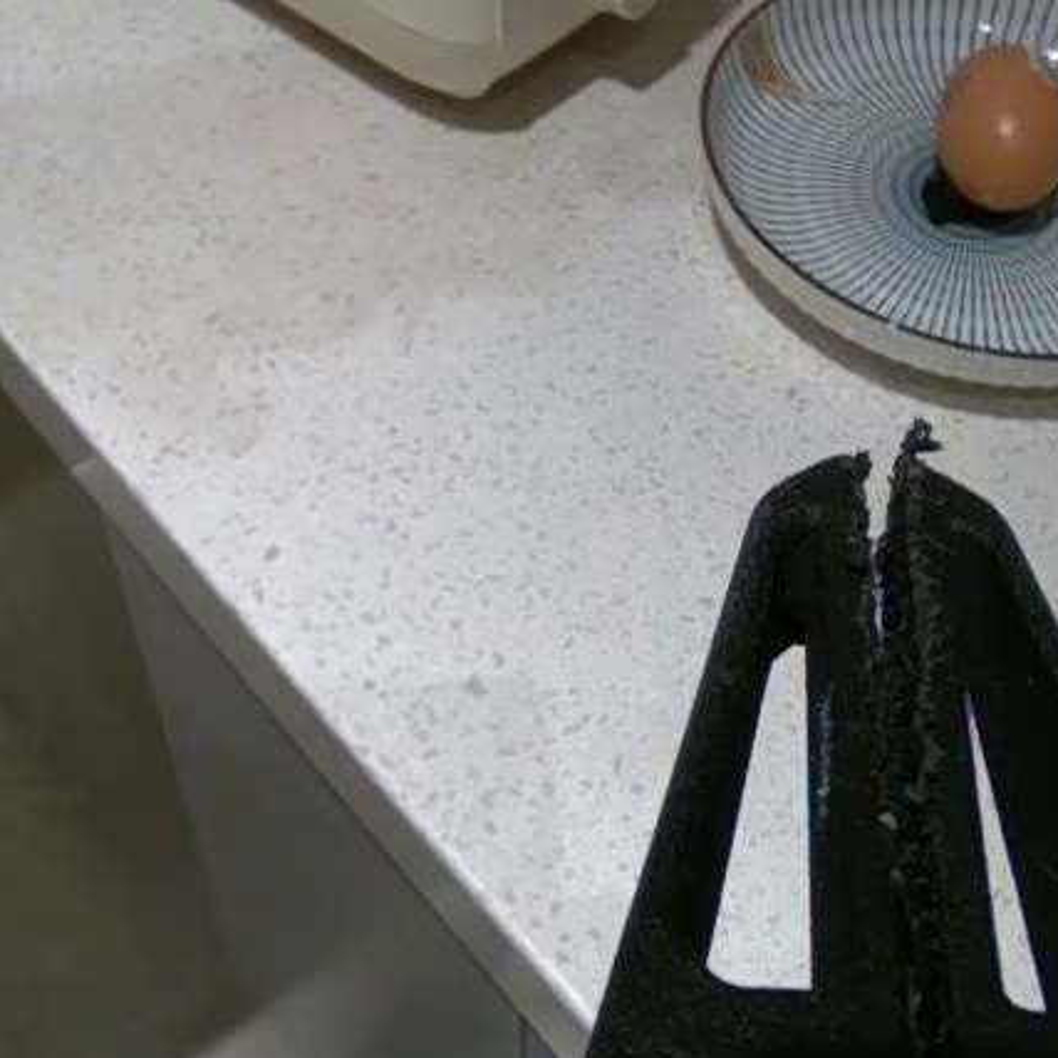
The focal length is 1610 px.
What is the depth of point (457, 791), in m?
0.385
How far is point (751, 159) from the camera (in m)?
0.504
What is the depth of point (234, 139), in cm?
50.0
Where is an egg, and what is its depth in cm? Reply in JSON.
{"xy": [1002, 132], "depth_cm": 47.9}
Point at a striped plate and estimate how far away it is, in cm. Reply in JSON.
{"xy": [1046, 301], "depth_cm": 48.8}
